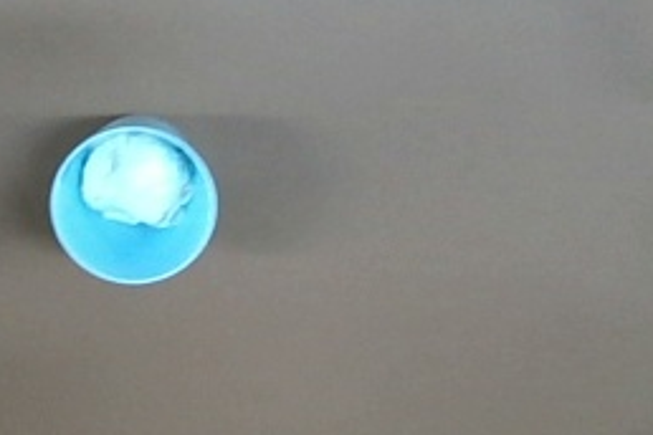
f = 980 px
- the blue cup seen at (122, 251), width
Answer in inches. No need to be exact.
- Something like 3 inches.
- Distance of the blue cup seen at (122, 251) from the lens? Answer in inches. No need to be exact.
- Its depth is about 20 inches.
